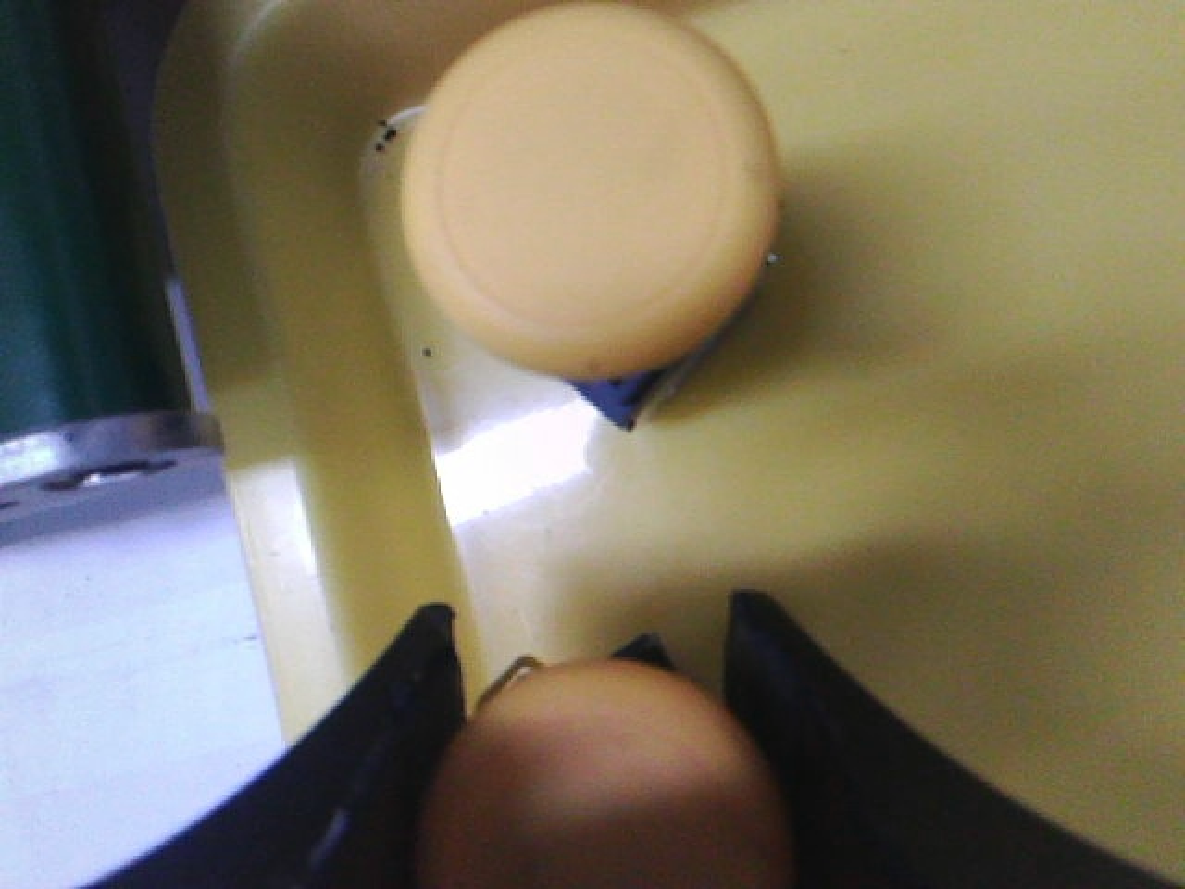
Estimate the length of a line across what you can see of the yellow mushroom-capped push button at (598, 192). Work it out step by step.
Actual size ≈ 3.8 cm
Endpoints: (424, 115), (759, 264)
Size in pixels = √((759 - 424)² + (264 - 115)²) = 367 px
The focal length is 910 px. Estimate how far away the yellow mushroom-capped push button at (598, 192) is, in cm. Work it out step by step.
Distance from the camera = focal length · actual size / size in pixels = 910 · 3.8 / 367 = 9.4 cm
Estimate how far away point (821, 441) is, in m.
0.163
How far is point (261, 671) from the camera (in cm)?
17.6
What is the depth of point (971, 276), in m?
0.161
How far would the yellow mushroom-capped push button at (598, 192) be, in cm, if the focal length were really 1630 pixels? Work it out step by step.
Distance from the camera = focal length · actual size / size in pixels = 1630 · 3.8 / 367 = 16.9 cm
